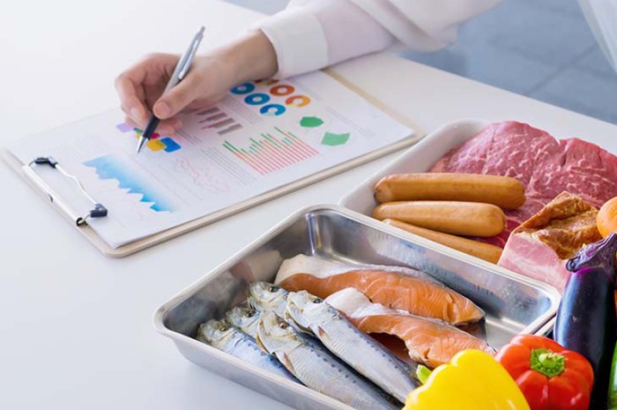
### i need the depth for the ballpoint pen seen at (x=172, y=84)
1.310 meters or so.

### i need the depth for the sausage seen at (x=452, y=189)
1.151 meters or so.

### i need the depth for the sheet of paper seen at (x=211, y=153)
1.265 meters or so.

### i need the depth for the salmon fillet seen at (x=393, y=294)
1.062 meters or so.

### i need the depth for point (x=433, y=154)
1.228 meters or so.

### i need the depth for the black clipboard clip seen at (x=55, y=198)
1.196 meters or so.

